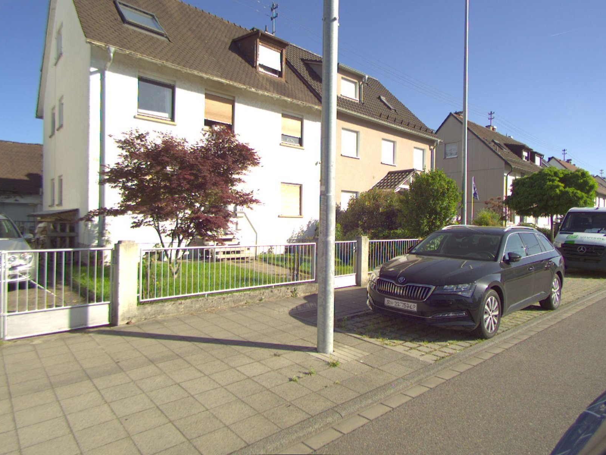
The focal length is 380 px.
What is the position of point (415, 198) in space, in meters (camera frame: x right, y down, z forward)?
(3.35, -0.83, 11.29)

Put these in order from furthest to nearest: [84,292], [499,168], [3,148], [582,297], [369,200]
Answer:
[499,168]
[3,148]
[369,200]
[582,297]
[84,292]

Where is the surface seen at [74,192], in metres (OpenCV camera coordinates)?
(-7.17, -1.04, 11.64)

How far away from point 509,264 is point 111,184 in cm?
801

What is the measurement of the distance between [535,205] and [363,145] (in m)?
12.8

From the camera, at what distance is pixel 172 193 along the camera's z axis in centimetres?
813

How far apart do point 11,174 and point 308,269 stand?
2160 cm

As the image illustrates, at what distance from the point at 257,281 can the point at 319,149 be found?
376 inches

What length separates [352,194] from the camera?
17136mm

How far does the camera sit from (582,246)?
1201 centimetres

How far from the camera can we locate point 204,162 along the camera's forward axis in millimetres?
7483

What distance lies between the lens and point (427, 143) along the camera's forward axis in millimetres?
21422

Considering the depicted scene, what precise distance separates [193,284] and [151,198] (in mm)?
1921

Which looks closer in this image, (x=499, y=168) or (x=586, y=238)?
(x=586, y=238)

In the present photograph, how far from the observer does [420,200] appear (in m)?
11.1

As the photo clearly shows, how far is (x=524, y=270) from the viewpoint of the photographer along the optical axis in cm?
581

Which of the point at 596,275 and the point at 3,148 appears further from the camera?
the point at 3,148

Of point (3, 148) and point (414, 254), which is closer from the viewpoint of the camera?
point (414, 254)

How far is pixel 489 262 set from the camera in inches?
213

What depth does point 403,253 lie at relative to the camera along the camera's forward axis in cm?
646

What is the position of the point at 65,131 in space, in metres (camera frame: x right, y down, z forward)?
(-8.24, -3.18, 12.81)

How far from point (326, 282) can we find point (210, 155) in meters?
4.02

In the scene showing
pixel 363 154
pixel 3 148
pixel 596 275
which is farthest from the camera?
pixel 3 148
